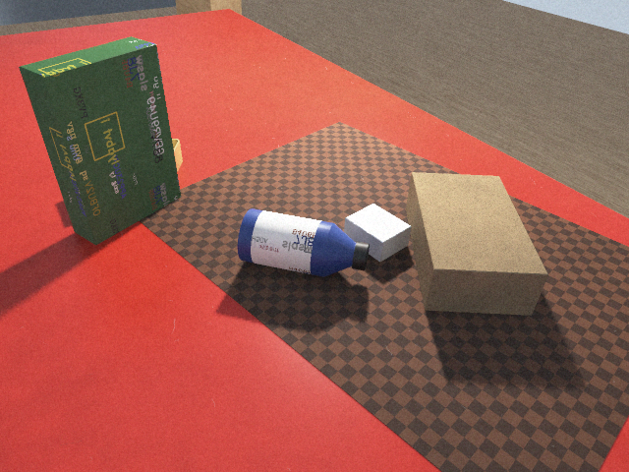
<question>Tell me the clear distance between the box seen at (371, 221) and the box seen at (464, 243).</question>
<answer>0.5 cm</answer>
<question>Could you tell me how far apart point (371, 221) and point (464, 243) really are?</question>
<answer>11.6 cm</answer>
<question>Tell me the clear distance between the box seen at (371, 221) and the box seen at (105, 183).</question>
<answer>22.9 cm</answer>
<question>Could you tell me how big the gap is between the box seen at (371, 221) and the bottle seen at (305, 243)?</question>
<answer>2.0 cm</answer>
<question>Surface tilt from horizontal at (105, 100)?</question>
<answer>90 deg</answer>
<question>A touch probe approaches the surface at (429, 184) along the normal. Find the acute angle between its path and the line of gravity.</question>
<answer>0 deg</answer>
